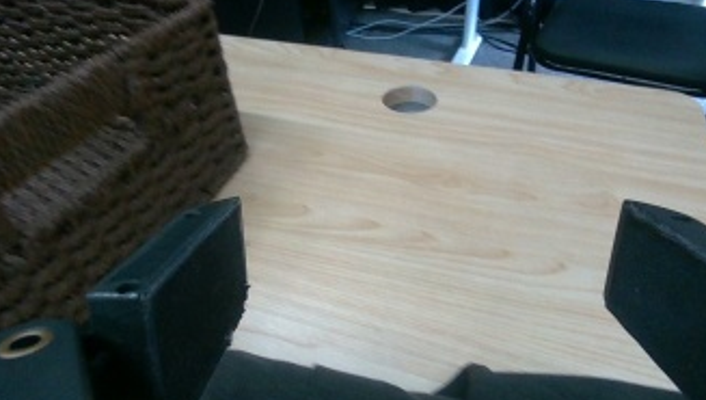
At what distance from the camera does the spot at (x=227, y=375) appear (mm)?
182 mm

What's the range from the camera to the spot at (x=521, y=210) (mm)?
308 mm

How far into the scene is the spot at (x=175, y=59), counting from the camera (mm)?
275 mm

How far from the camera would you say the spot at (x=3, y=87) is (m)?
0.451 m

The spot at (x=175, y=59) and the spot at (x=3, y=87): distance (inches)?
11.2 in

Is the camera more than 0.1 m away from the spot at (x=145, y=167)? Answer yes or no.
Yes

